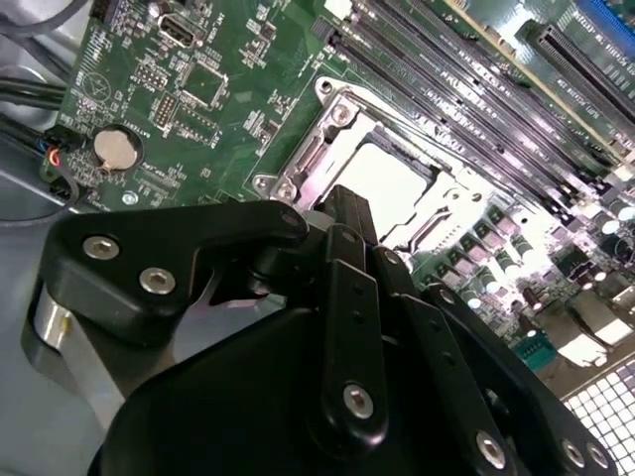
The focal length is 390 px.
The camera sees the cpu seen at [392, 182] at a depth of 19.1cm.
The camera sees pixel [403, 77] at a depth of 17.1cm.
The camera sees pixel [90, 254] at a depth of 7.2cm.
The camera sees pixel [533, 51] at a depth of 16.7cm.
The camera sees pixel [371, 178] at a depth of 19.0cm.
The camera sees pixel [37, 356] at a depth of 8.1cm.
